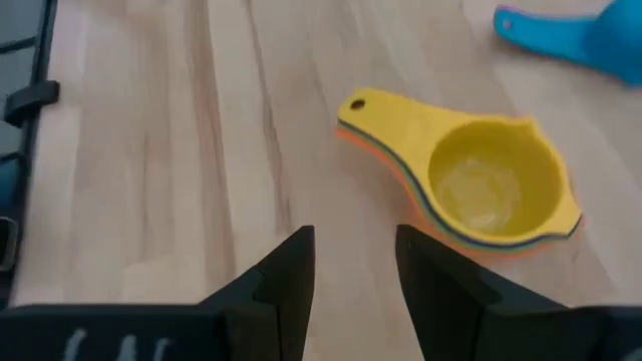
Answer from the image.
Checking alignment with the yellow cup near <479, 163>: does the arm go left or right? Easy: right.
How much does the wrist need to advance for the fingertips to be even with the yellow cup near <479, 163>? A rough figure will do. About 9 centimeters, forward only.
